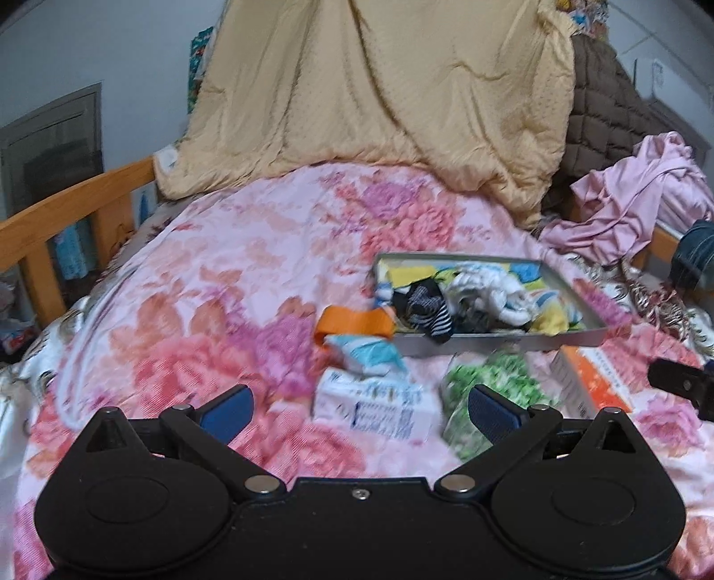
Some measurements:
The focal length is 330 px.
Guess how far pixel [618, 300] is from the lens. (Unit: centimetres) Around 48.7 cm.
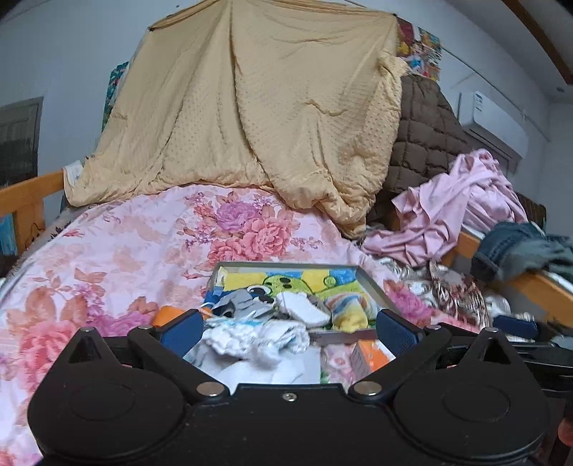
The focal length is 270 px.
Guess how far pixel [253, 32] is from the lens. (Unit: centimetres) Around 94.3 cm.
